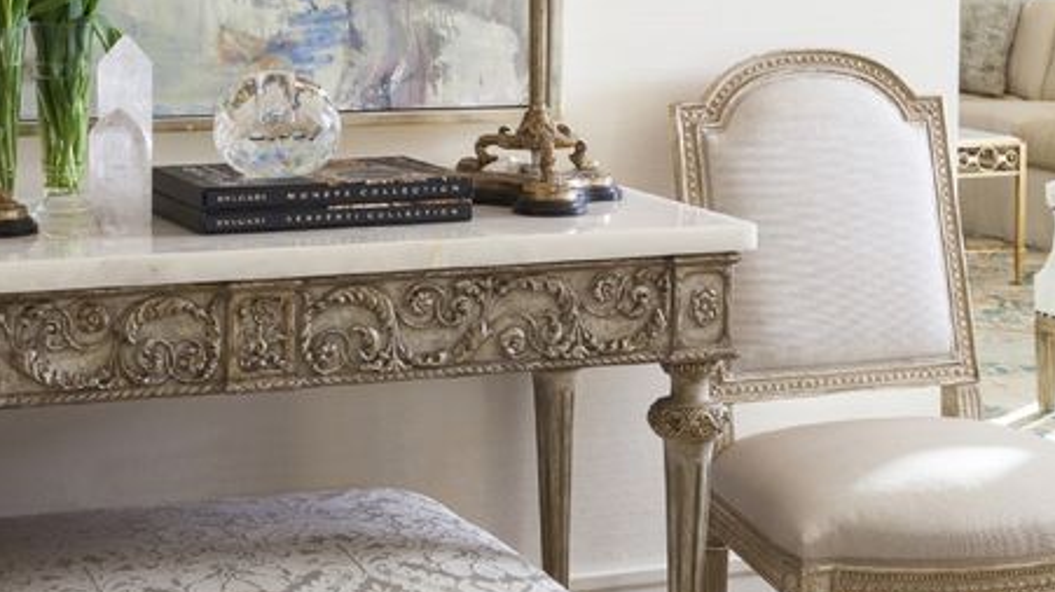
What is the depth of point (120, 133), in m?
2.893
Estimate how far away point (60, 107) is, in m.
2.922
